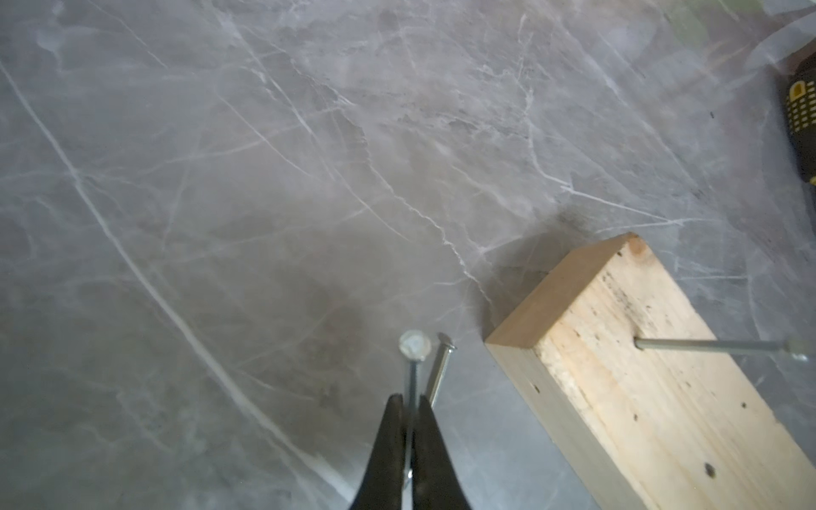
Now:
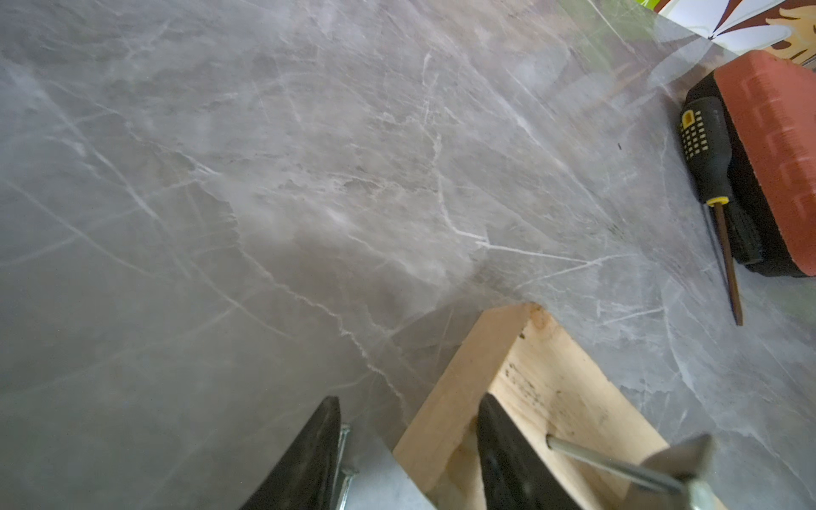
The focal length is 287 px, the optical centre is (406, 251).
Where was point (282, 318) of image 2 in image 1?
[399, 222]
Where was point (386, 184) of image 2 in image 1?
[483, 126]
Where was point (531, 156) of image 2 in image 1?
[618, 116]
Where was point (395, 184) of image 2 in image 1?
[491, 127]
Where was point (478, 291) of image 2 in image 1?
[561, 229]
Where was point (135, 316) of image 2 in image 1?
[299, 203]
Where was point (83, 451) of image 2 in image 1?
[268, 289]
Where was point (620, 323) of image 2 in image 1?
[698, 282]
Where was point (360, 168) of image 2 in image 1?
[462, 111]
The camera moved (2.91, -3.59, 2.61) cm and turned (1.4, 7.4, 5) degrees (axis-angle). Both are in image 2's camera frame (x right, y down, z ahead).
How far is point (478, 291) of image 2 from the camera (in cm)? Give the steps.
In image 1: (561, 229)
Lens distortion: small
Without the rotation = (561, 229) rotated by (-1.4, -7.4, -5) degrees = (514, 226)
Parallax in y = 226 - 291 = -65 px
Pixels from centre = 226 - 251 = -25 px
Depth = (focal length · move down - pixels from centre · move ahead) / parallax = (287 · (-3.59) - (-25) · 2.61) / (-65) = (-1030.33 - (-65.25)) / (-65) = -965.08 / (-65) = 14.8 cm
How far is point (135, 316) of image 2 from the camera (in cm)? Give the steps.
In image 1: (299, 203)
Lens distortion: small
Without the rotation = (299, 203) rotated by (-1.4, -7.4, -5) degrees = (251, 219)
Parallax in x = 251 - 135 = 116 px
Pixels from centre = 251 - 406 = -155 px
Depth = (focal length · move right - pixels from centre · move ahead) / parallax = (287 · 2.91 - (-155) · 2.61) / 116 = (835.17 - (-404.55)) / 116 = 1239.72 / 116 = 10.7 cm
